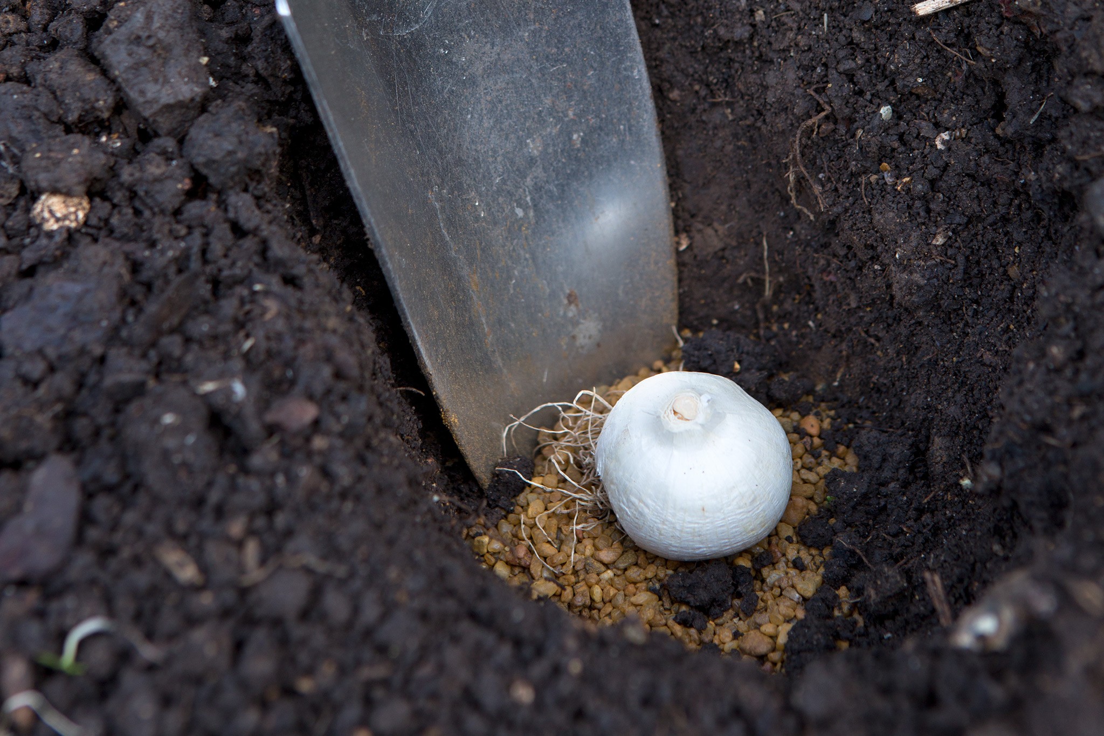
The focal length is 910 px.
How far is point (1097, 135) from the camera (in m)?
0.196
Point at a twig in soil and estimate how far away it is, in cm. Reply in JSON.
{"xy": [800, 164], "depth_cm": 25.6}
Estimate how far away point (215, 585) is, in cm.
16.5
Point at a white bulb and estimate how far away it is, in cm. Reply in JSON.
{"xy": [695, 467], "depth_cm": 21.2}
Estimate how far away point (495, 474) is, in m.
0.249
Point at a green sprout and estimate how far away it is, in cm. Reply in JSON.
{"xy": [86, 632], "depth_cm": 16.0}
